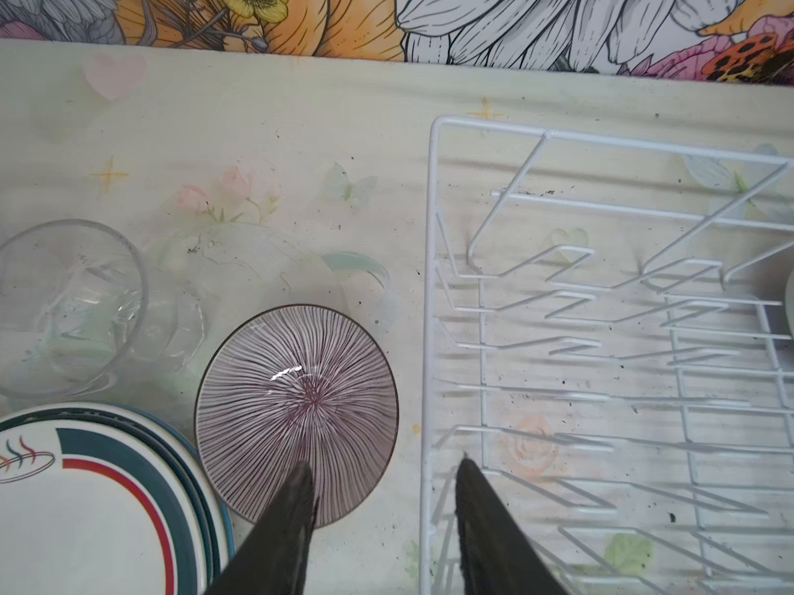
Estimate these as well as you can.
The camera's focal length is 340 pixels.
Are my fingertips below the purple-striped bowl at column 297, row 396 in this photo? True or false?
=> True
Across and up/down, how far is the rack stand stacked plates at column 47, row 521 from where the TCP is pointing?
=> 0.195 m left and 0.113 m down
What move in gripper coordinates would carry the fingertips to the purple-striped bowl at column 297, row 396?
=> 0.051 m left, 0.056 m down and 0.094 m forward
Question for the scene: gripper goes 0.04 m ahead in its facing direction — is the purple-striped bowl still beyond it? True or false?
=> True
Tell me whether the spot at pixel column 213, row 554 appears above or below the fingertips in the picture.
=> Below
